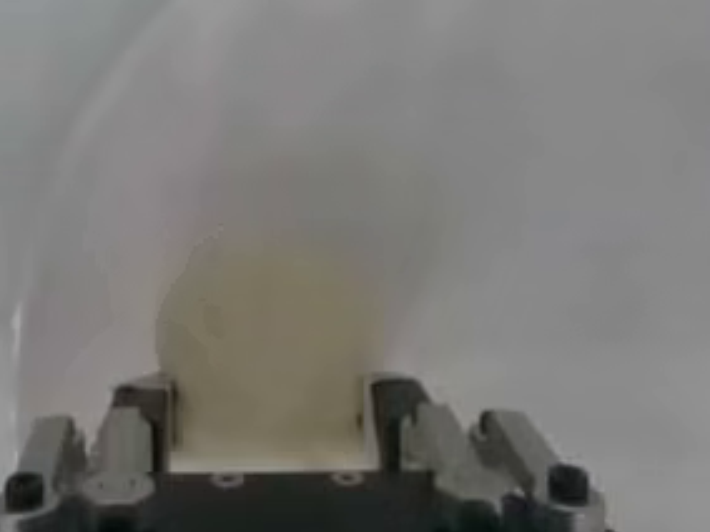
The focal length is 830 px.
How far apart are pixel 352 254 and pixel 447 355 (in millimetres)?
40

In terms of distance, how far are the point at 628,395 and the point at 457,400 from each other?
0.048 m

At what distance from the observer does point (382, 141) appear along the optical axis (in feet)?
0.769

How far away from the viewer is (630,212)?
243mm

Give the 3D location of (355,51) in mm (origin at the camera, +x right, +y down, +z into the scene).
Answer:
(-1, -59, 226)

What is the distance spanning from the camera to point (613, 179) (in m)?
0.240

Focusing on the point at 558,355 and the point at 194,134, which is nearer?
the point at 194,134

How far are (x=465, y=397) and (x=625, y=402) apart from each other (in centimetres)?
4.5

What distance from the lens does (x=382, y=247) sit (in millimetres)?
241

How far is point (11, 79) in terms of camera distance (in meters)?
0.234

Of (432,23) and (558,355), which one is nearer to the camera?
(432,23)

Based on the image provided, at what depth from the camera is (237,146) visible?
0.229m

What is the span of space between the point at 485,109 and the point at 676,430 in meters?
0.107

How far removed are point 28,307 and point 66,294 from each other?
0.012 m

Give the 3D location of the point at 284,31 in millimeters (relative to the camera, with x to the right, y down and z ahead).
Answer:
(-19, -64, 221)

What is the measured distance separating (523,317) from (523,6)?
0.284 feet

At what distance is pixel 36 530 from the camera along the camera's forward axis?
0.450 ft

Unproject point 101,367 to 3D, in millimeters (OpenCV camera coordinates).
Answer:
(-75, 30, 240)

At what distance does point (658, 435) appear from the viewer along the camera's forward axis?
25.5 cm

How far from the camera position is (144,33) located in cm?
21.5
